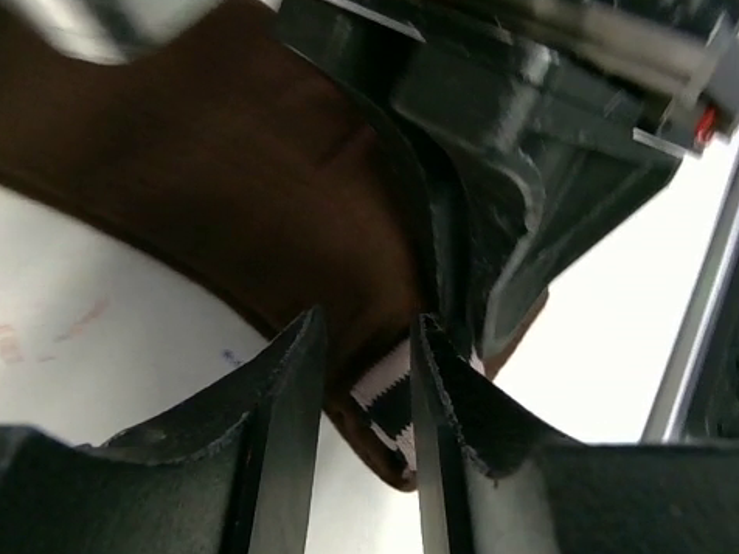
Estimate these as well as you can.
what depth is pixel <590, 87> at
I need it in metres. About 0.088 metres.
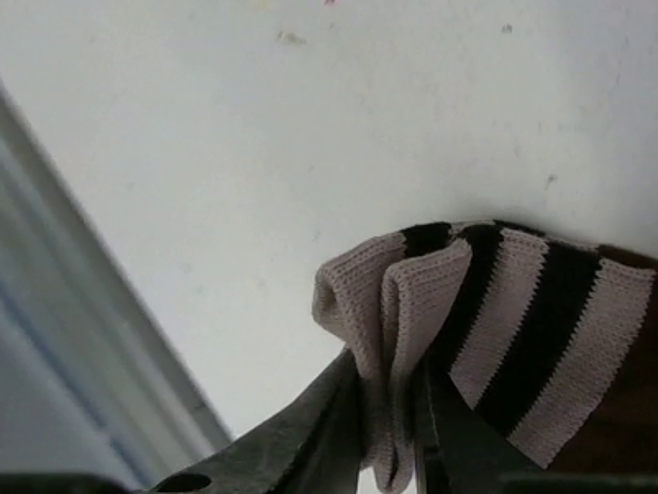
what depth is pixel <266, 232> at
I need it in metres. About 0.177 metres.
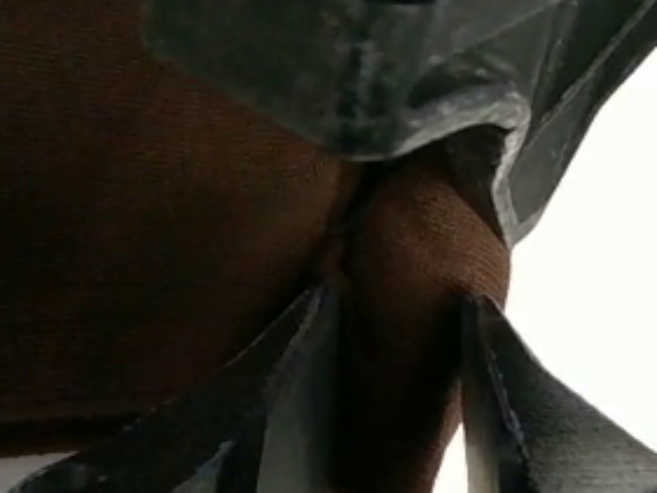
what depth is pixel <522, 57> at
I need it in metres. About 0.098 metres.
